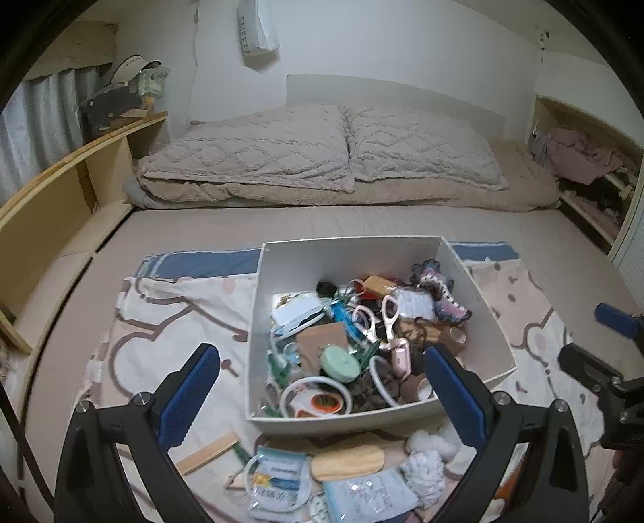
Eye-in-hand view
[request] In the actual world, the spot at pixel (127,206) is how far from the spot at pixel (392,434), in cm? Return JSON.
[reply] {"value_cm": 98.8}
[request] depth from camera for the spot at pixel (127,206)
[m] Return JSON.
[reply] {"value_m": 0.661}
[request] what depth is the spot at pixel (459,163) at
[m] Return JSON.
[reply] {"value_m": 0.731}
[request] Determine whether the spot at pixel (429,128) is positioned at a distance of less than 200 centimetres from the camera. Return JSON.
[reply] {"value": true}
